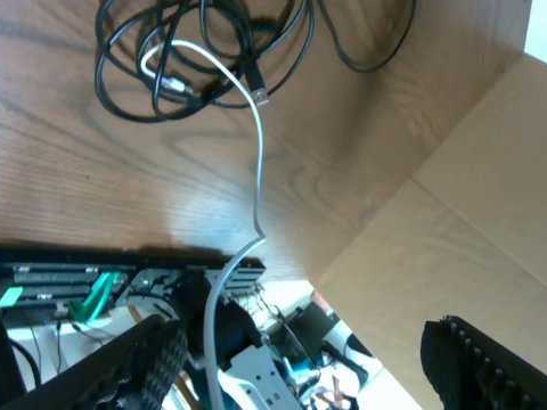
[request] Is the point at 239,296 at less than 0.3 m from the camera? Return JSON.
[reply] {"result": false}
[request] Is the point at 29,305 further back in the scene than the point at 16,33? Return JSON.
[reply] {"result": true}
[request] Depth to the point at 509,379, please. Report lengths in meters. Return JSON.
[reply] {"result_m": 0.061}
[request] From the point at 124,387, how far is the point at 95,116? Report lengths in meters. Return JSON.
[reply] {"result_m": 0.299}
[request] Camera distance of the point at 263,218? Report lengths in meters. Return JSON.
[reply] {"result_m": 0.624}
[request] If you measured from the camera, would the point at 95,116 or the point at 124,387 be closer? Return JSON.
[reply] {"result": "point at 124,387"}
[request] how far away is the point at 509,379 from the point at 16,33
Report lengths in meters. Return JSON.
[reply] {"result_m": 0.320}
